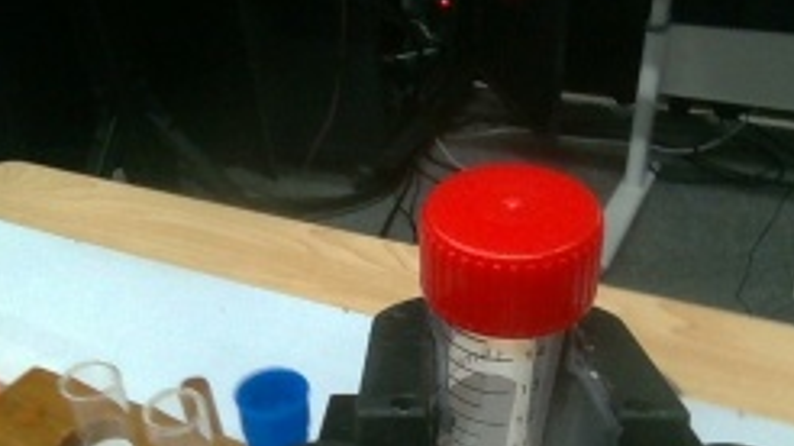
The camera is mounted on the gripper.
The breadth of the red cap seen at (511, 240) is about 0.02 metres.
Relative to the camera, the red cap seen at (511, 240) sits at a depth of 0.08 metres.
